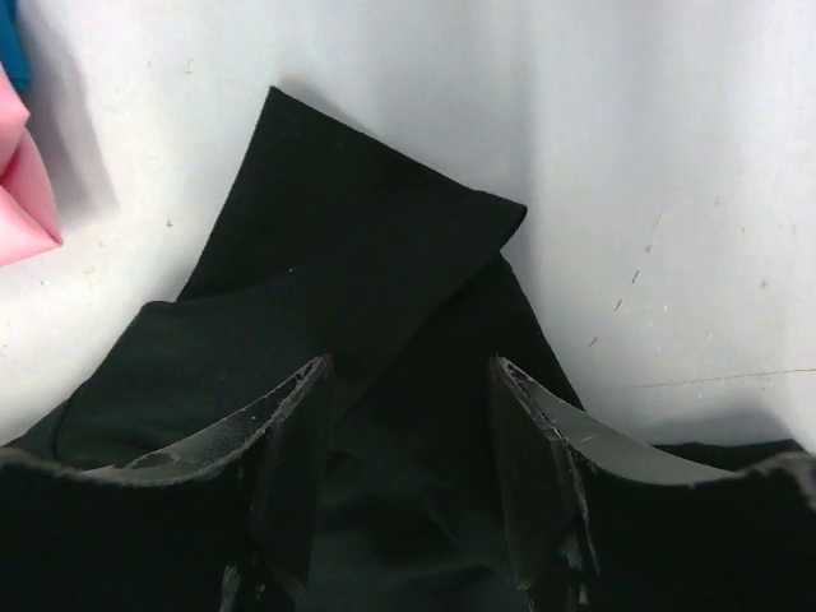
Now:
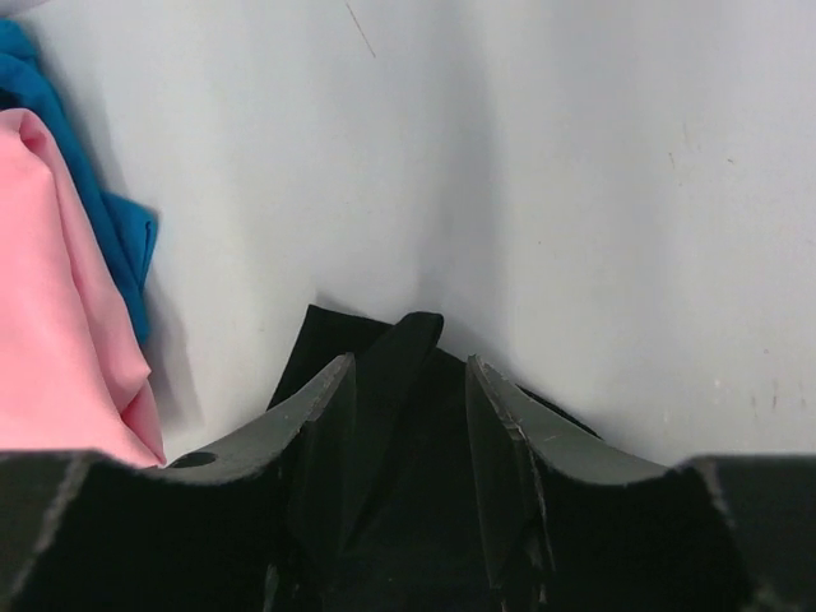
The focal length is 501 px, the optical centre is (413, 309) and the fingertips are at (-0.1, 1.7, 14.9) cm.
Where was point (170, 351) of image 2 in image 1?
[64, 106]
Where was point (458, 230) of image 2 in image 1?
out of view
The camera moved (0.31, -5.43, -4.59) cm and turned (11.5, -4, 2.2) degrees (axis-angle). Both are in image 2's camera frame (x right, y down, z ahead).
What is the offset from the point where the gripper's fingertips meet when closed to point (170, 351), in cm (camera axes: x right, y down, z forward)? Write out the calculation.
Same point in image 1: (64, 106)
Lens distortion: small
With the camera's turn undone = (64, 106) rotated by (-11.5, 4, -2.2) degrees = (125, 233)
Shift in y = 233 - 351 = -118 px
Pixels from centre = 233 - 309 = -76 px
Depth = (focal length * move down - pixels from centre * move ahead) / shift = (501 * (-5.43) - (-76) * (-4.59)) / (-118) = (-2720.43 - 348.84) / (-118) = -3069.27 / (-118) = 26.0 cm
Right of the camera ≈ -12.8 cm
Down from the camera ≈ 2.2 cm
From the fingertips = (right, down, depth) - fingertips = (-12.8, 2.2, 26.0) - (-0.1, 1.7, 14.9) = (-12.7, 0.5, 11.1) cm
Between the fingers? no
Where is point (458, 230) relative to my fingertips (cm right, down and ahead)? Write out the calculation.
Same point in image 1: out of view, so can't triangulate
Depth by eye ≈ 20.9 cm
Right of the camera = (x - centre x) * depth / focal length = (458 - 413) * 20.9 / 501 = 1.9 cm
Down from the camera = (y - centre y) * depth / focal length = (230 - 309) * 20.9 / 501 = -3.3 cm
From the fingertips = (right, down, depth) - fingertips = (1.9, -3.3, 20.9) - (-0.1, 1.7, 14.9) = (2.0, -5.0, 6.0) cm
Between the fingers? no
